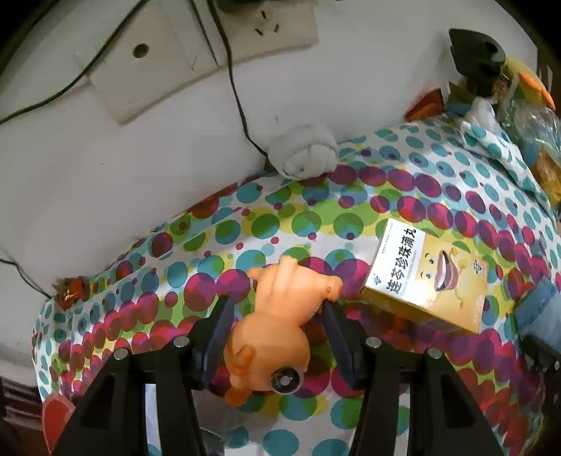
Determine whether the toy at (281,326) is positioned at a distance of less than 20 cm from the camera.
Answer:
Yes.
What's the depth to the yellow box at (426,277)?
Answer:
About 10.2 cm.
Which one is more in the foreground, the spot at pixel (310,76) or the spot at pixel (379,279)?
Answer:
The spot at pixel (379,279).
